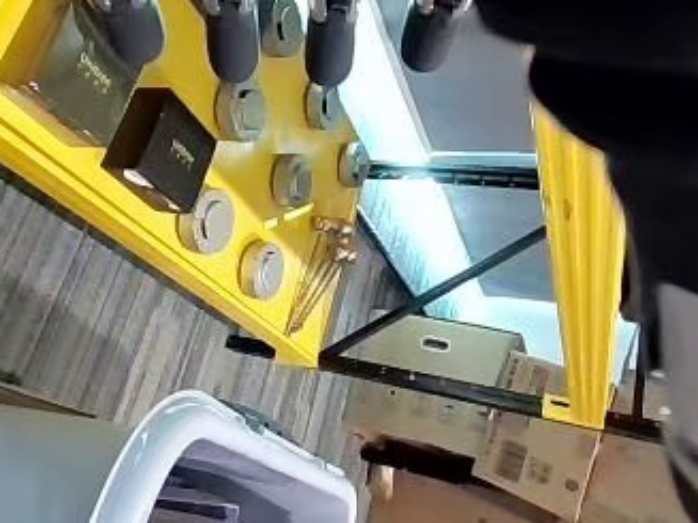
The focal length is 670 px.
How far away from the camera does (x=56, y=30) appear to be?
1.825 feet

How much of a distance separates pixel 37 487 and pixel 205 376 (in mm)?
871

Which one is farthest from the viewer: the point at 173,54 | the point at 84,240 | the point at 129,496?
the point at 84,240

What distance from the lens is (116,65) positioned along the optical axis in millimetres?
629

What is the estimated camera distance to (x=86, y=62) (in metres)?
0.597

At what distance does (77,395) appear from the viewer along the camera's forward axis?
3.130 feet

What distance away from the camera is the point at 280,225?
102.4cm

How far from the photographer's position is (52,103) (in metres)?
0.566

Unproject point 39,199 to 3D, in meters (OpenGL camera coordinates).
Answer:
(-0.410, 0.082, -0.844)

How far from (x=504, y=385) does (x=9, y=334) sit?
1.246 m

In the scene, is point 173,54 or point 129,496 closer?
point 129,496

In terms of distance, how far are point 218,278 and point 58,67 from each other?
1.295ft

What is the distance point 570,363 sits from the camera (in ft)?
2.704

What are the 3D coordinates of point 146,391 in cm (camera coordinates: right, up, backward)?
(-33.9, -21.7, -109.9)

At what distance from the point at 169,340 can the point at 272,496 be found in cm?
54.0

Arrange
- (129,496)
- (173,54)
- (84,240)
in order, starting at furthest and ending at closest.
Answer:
(84,240), (173,54), (129,496)

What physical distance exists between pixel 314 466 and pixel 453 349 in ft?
4.109

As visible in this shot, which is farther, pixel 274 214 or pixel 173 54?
pixel 274 214

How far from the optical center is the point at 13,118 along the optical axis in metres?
0.563

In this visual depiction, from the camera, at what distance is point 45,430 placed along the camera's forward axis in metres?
0.416

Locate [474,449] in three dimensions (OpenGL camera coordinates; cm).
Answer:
(31.6, -48.0, -180.2)

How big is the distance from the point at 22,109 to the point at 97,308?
46.2cm

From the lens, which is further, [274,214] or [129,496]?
[274,214]
